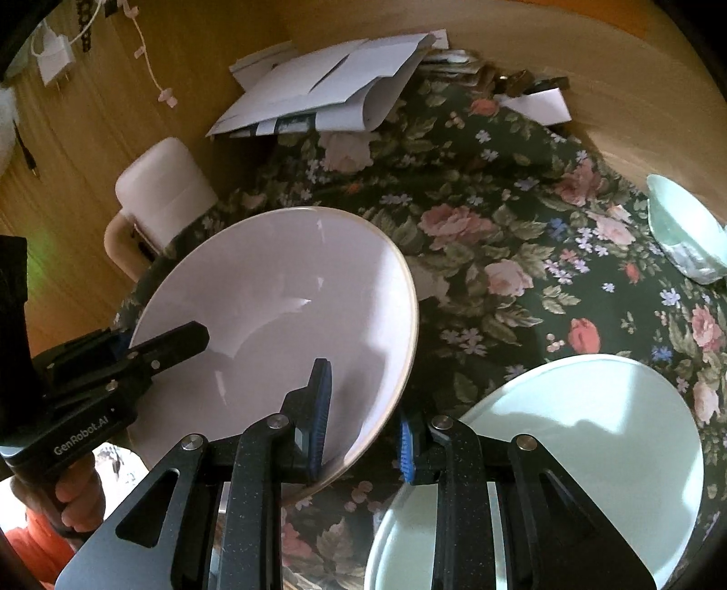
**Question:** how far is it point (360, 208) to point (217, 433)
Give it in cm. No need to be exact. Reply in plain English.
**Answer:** Approximately 22 cm.

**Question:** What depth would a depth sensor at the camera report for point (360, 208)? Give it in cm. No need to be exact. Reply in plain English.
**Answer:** It's roughly 25 cm from the lens.

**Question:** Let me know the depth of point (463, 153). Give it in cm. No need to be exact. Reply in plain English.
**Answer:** Around 20 cm.

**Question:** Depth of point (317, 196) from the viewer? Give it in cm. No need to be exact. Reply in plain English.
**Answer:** It's 29 cm away.

